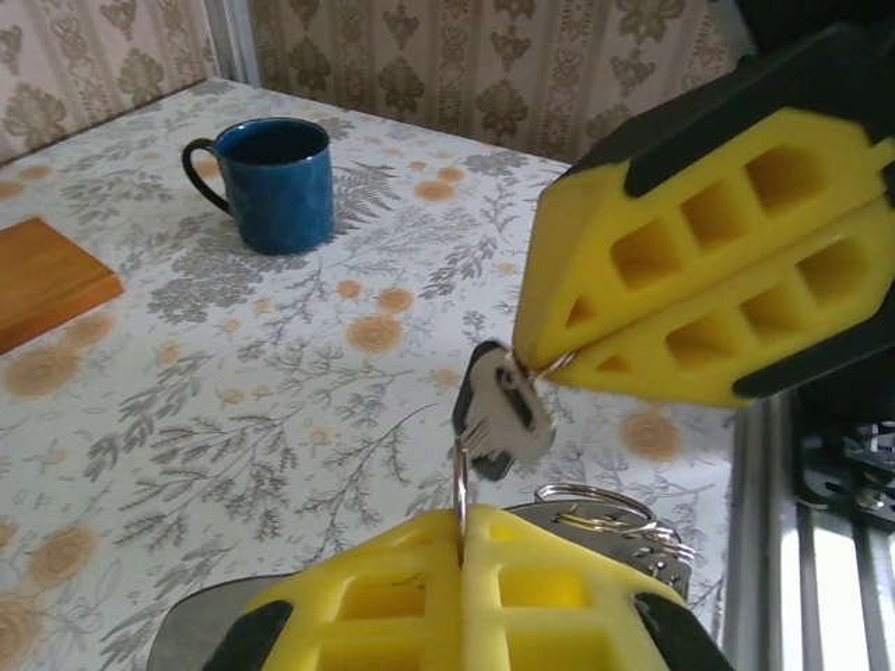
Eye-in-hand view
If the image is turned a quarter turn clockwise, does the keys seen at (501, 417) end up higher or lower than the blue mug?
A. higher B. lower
B.
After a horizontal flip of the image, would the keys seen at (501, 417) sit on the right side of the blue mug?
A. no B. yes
A.
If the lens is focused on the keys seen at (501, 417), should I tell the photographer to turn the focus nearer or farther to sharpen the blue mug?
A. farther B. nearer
A.
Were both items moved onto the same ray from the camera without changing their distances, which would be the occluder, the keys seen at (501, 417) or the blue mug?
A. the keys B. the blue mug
A.
